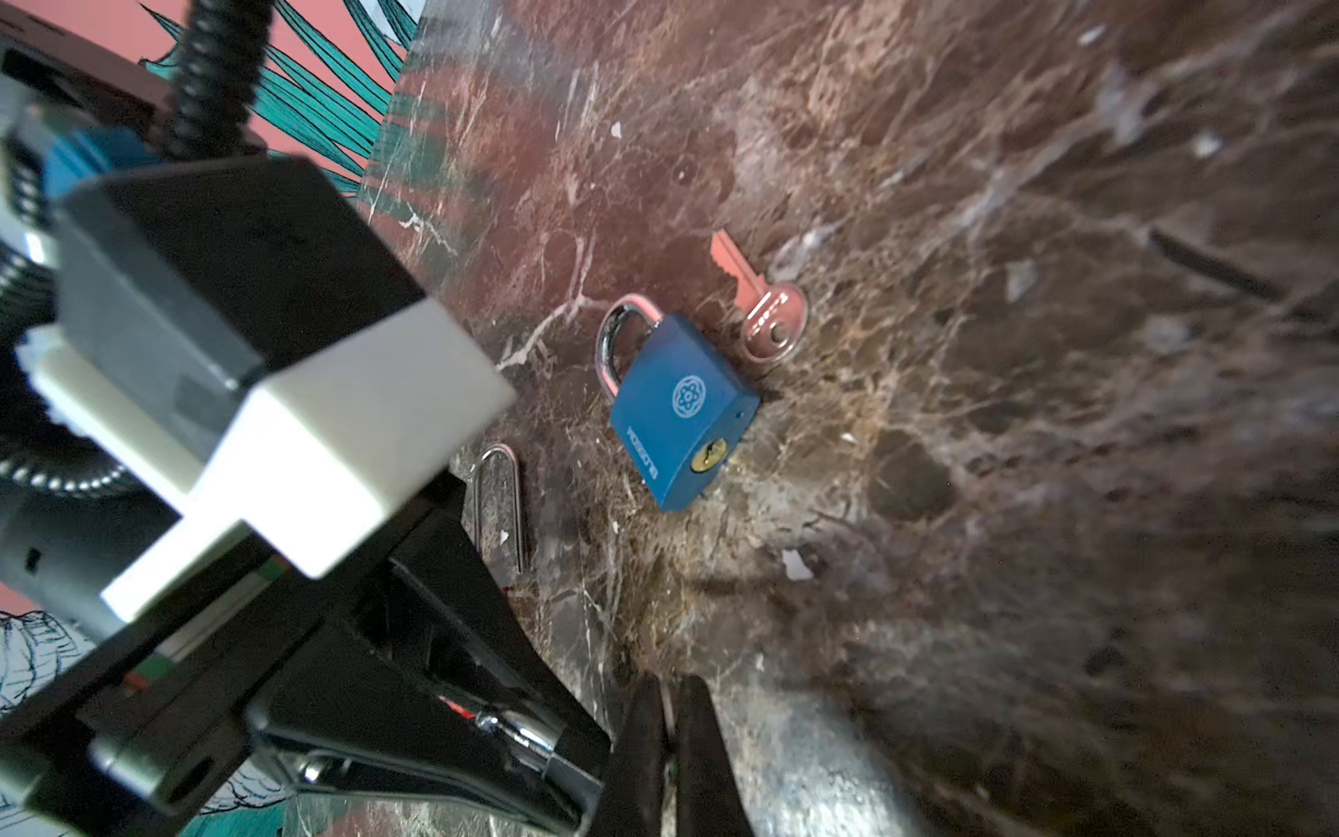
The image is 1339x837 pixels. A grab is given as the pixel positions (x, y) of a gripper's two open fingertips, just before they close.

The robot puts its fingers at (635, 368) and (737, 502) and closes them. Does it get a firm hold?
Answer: Yes

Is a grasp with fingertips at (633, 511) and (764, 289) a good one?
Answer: Yes

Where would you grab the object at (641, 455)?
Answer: [[638, 490], [750, 312]]

